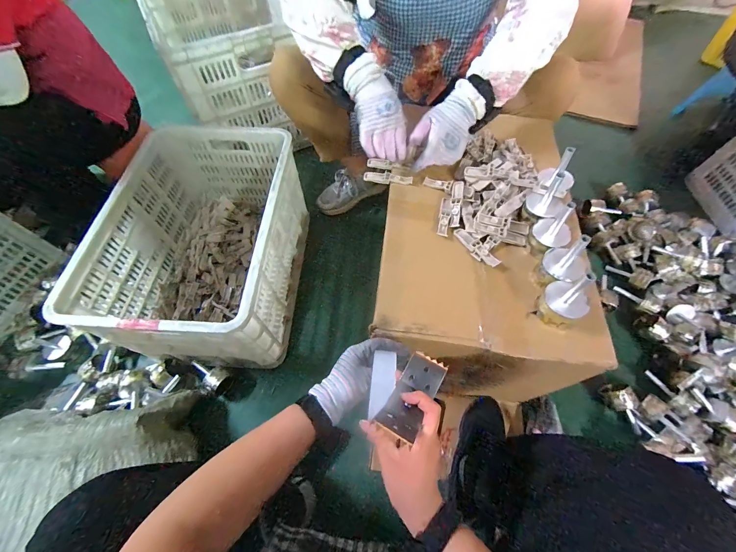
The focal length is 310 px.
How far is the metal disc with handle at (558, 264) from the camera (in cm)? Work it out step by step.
Edges: (538, 284), (590, 238)
Actual span ≈ 10.8 cm
Span in pixels = √((590 − 538)² + (284 − 238)²) = 69 px
Distance from the camera = focal length × actual span ÷ span in pixels = 310 × 10.8 ÷ 69 = 48.5 cm
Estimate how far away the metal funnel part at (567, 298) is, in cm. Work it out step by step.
Edges: (535, 305), (589, 305)
Actual span ≈ 7.7 cm
Span in pixels = 589 − 535 = 54 px
Distance from the camera = focal length × actual span ÷ span in pixels = 310 × 7.7 ÷ 54 = 44.2 cm
